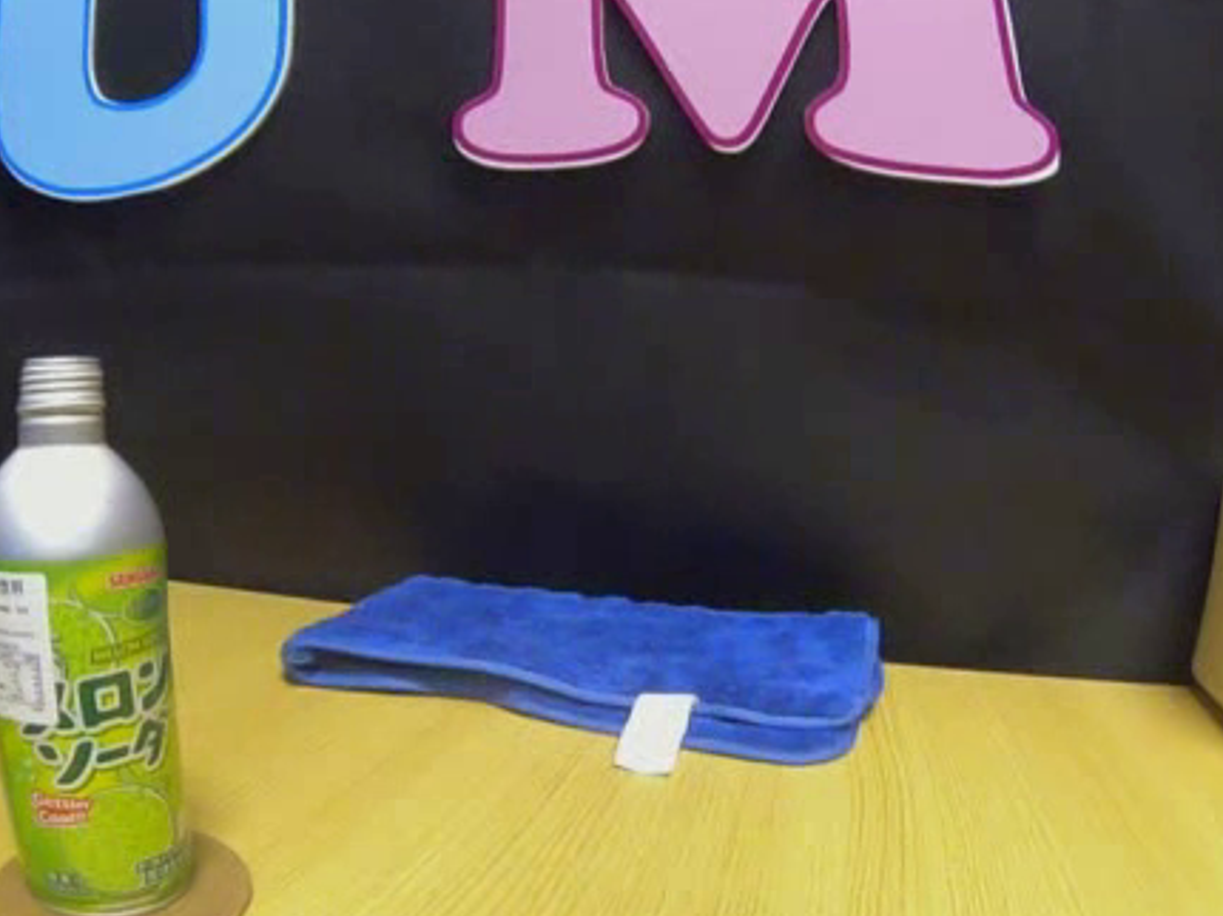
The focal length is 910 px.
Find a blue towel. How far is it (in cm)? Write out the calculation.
Pixel: (544, 652)
Opposite edges: (289, 641), (876, 692)
Apparent span = sqrt((876 - 289)^2 + (692 - 641)^2) = 589 px
Real span ≈ 36.0 cm
Depth = focal length * real span / apparent span = 910 * 36.0 / 589 = 55.6 cm
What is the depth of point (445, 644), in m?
0.574
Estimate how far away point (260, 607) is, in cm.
71.5
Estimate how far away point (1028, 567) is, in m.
0.546
